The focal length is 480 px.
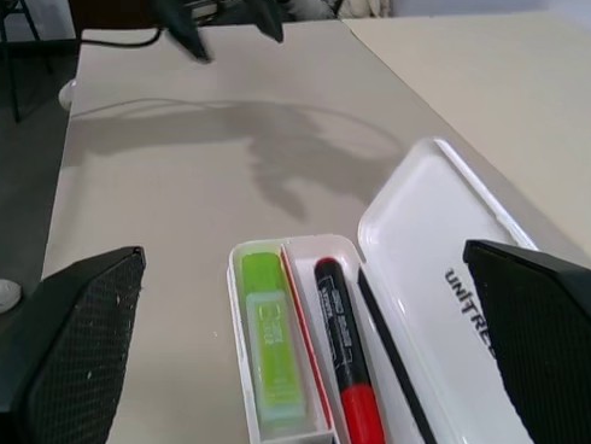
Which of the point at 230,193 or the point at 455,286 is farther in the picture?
the point at 230,193

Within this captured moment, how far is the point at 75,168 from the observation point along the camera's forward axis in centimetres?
43.3

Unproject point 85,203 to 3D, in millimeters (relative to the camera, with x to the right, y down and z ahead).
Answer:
(-179, -16, 394)

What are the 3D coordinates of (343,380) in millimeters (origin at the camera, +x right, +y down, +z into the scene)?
(27, 90, 271)

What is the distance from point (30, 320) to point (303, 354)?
0.806 feet

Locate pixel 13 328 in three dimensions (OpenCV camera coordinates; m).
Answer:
(-0.038, 0.015, 0.062)

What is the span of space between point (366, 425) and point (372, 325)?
0.077 m

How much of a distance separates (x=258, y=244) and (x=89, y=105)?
1.005 ft

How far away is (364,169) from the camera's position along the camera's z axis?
456 millimetres

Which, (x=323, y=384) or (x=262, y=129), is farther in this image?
(x=262, y=129)

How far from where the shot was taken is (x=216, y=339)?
0.304 metres

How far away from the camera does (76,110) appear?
20.15 inches

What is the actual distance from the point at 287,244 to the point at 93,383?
28.2 cm

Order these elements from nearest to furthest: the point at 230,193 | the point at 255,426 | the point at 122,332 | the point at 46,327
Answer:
the point at 46,327 < the point at 122,332 < the point at 255,426 < the point at 230,193

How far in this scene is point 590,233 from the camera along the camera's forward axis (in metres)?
0.413

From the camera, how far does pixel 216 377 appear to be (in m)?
0.283

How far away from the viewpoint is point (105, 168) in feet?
1.425

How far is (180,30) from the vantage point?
31.9cm

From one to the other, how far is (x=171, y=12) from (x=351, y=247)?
8.20 inches

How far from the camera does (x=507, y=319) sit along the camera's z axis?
0.088m

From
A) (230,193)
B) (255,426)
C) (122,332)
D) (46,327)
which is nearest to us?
(46,327)

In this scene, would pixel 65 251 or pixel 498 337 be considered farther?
pixel 65 251

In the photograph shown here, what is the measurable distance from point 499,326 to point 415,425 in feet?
0.649
